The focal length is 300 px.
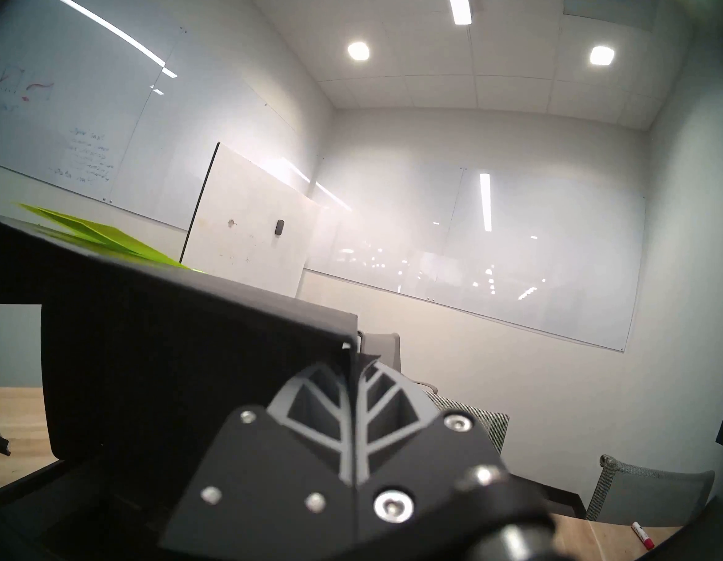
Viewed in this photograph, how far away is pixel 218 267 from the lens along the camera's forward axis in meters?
1.966

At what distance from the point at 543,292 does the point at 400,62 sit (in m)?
2.164

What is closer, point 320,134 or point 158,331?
point 158,331

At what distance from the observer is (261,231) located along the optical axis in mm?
2233

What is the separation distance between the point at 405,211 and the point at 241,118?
157.1 centimetres

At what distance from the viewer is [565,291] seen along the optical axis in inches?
82.67

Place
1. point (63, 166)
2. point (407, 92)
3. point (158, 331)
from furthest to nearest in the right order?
point (407, 92) > point (63, 166) > point (158, 331)

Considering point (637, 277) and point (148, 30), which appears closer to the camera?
point (148, 30)

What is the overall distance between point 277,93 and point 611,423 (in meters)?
3.666

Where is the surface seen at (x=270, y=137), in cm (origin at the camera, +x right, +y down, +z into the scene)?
(-77.9, -124.2, 246.1)

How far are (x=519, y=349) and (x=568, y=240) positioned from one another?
0.907 meters

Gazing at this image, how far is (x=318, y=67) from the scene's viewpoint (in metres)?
2.580

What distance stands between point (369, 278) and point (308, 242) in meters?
0.662

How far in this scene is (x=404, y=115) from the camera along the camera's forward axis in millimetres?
2868

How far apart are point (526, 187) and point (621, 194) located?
0.737 metres

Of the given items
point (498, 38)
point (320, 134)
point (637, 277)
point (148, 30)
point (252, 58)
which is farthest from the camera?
point (320, 134)

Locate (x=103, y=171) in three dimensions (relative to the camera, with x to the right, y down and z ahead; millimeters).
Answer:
(-1440, -604, 1411)

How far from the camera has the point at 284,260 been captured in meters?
2.544

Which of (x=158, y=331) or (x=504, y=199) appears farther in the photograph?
(x=504, y=199)

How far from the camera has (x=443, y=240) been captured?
8.293 feet

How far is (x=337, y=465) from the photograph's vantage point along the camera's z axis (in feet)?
0.218

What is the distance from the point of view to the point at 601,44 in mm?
1437

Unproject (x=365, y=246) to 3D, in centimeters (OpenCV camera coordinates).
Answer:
(4.2, -32.5, 280.6)
